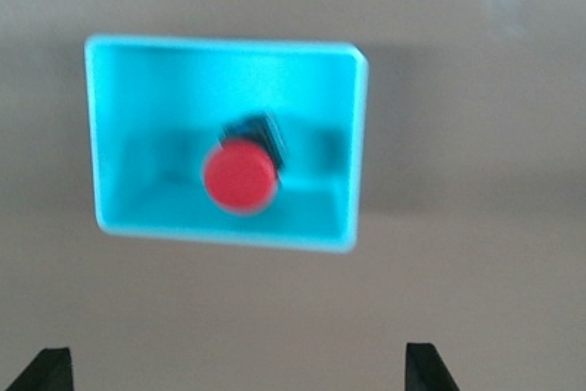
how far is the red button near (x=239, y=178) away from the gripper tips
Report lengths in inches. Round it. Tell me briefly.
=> About 5 in.
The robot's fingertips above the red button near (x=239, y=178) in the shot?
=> No.
